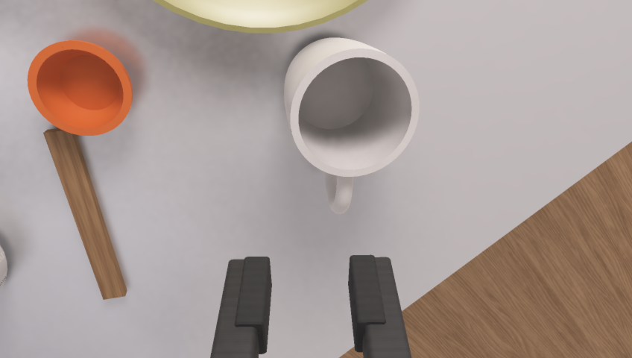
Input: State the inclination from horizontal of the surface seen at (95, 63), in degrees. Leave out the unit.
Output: 0
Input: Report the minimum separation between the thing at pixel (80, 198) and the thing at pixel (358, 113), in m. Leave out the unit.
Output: 0.135
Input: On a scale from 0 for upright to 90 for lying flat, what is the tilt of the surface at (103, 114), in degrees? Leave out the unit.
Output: 27
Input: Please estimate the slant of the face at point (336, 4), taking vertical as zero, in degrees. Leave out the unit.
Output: 56
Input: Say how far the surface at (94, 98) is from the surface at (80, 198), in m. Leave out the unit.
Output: 0.070
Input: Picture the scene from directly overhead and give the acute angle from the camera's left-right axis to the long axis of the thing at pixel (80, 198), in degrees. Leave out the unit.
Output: 86
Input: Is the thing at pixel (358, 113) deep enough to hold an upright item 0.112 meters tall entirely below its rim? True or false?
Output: false
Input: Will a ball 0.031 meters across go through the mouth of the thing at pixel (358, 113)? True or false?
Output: true
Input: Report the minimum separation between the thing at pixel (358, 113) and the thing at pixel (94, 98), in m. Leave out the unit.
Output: 0.089
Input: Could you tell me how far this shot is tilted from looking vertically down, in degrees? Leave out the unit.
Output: 27
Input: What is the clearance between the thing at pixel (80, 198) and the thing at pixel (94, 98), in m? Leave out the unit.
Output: 0.009
